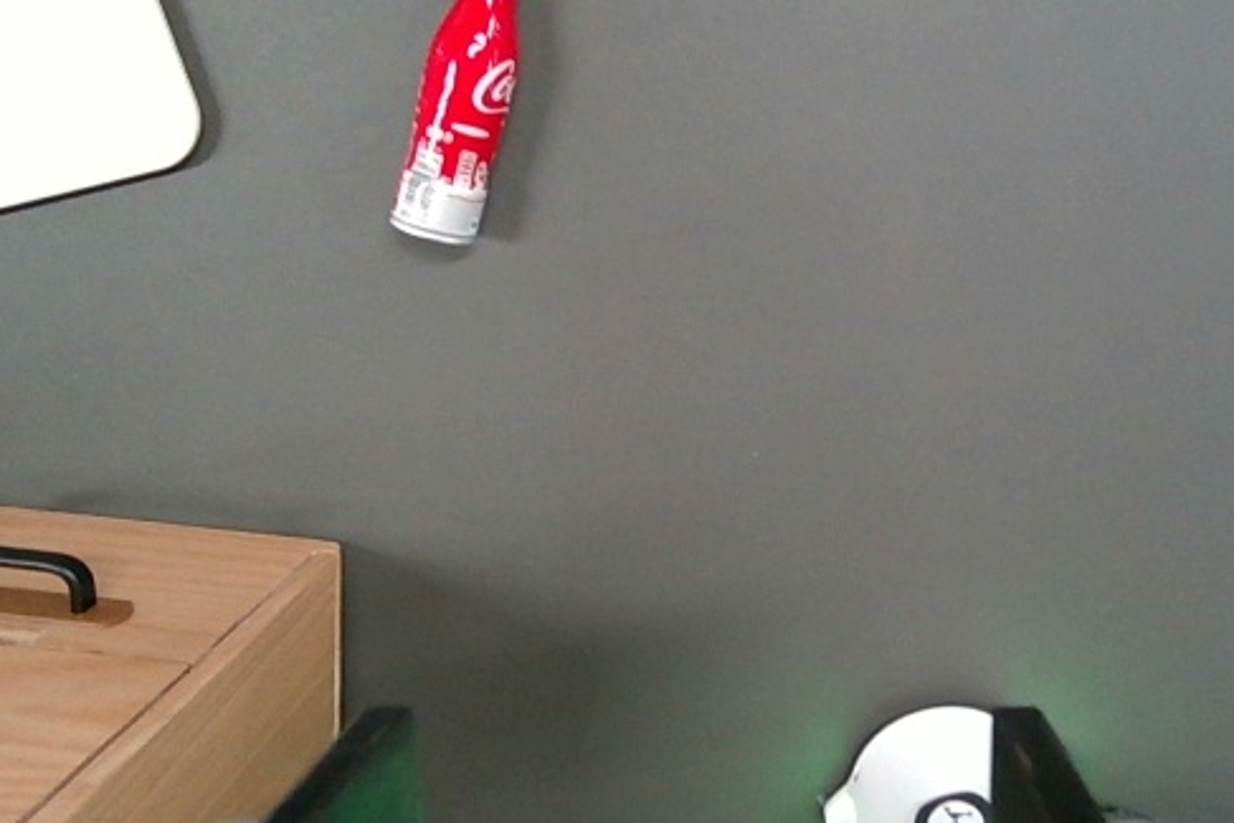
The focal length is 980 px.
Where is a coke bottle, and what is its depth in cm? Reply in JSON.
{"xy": [470, 79], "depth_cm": 56.5}
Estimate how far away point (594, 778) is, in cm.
73.4
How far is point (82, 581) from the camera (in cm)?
55.4
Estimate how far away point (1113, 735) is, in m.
0.74
